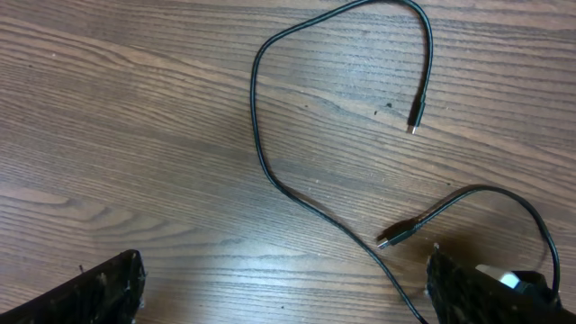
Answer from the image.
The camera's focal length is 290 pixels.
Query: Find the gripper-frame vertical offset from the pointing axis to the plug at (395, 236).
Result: down by 126 mm
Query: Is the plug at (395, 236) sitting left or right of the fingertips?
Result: right
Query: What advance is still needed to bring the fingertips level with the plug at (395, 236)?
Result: 163 mm
